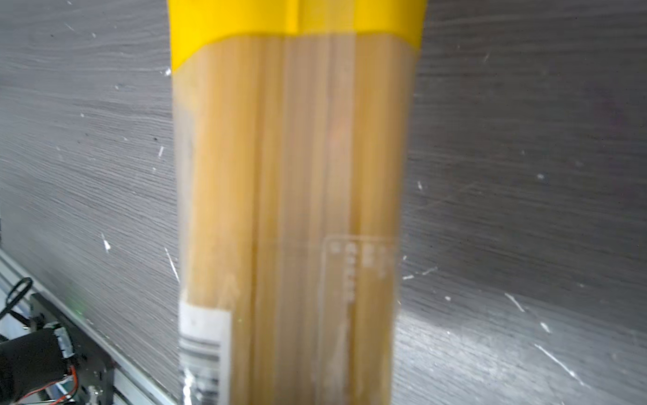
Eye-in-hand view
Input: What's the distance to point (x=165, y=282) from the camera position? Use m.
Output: 0.252
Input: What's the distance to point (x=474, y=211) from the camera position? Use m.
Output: 0.147
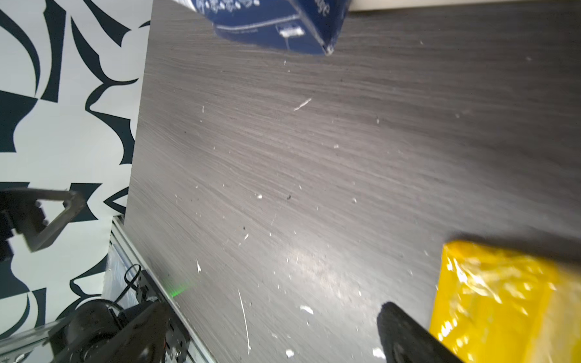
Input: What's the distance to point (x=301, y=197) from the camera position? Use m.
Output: 0.247
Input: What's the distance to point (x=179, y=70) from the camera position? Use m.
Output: 0.395
